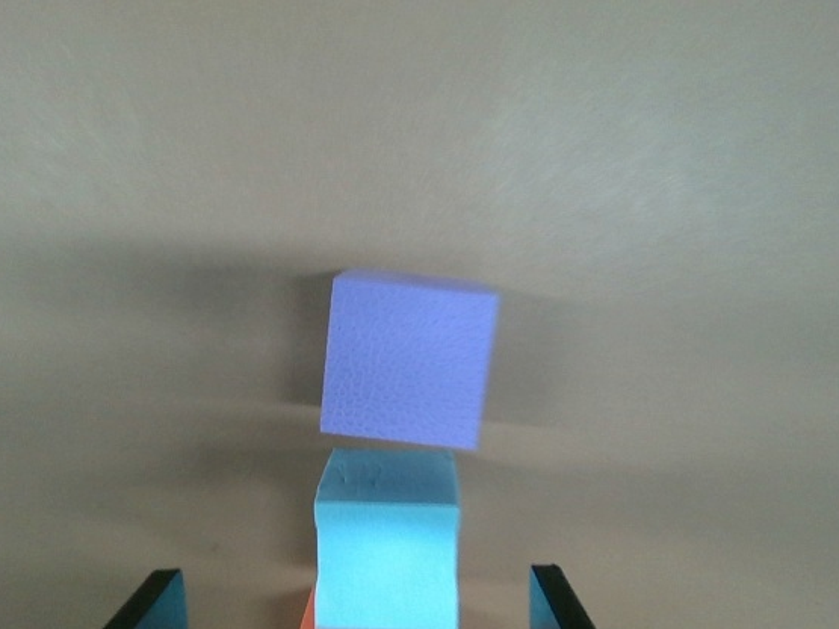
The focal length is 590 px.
Q: does the tool need to go right to center on the purple block at (x=408, y=360)
A: Yes
Q: gripper axis vs the blue block at (x=386, y=560): inside 0.4 inches?
A: No
Q: Along the approach direction, how far must the gripper still advance to reach the blue block at (x=386, y=560)? Roughly is fine.
A: 2 inches.
